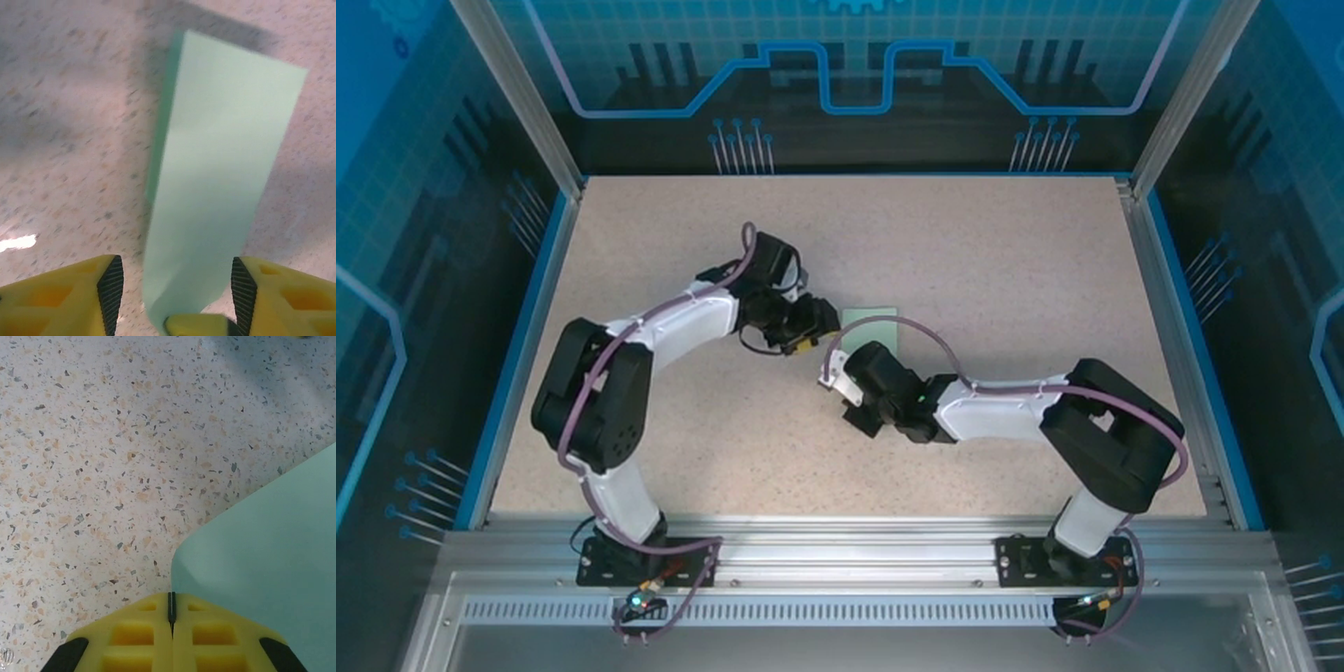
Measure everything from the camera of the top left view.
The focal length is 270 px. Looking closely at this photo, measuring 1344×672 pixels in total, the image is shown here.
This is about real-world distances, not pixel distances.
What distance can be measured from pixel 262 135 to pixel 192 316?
0.12 m

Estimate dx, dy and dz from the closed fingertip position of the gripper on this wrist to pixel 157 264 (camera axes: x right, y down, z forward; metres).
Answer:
(-0.010, 0.027, 0.080)

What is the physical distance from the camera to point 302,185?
276 millimetres

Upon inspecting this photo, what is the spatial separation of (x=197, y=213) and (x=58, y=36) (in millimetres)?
124

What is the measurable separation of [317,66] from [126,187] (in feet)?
0.64

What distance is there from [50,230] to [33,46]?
0.09 meters

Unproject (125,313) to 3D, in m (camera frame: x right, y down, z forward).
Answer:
(-0.029, 0.100, 0.186)

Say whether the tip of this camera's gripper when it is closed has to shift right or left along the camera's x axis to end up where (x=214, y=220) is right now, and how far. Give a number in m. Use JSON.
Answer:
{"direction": "right", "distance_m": 0.029}

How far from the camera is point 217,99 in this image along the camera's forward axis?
0.483 feet

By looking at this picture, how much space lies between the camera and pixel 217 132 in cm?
15.9

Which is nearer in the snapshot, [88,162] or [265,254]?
[88,162]

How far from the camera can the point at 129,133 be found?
147 mm

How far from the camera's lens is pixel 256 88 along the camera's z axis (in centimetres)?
15.4

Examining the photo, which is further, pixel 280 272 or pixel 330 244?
pixel 330 244

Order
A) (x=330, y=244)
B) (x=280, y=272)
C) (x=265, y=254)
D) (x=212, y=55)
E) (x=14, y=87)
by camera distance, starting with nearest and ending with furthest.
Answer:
(x=280, y=272), (x=14, y=87), (x=212, y=55), (x=265, y=254), (x=330, y=244)

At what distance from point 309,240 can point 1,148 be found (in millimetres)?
342

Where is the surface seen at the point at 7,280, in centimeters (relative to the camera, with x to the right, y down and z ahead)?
(-7.8, 5.5, 13.3)

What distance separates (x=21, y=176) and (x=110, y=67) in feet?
0.21

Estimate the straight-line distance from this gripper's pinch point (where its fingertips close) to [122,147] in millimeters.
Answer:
76

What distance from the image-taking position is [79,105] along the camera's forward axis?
0.13 m

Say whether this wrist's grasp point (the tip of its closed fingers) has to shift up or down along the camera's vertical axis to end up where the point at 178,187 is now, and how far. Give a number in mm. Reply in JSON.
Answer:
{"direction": "up", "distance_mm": 23}

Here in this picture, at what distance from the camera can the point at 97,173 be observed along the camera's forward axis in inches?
5.65

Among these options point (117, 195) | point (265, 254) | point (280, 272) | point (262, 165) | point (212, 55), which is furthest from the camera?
point (265, 254)

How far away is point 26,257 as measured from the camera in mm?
135

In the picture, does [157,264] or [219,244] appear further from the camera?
[219,244]

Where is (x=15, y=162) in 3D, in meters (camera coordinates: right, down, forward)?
(-0.067, -0.002, 0.120)

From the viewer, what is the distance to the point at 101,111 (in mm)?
134
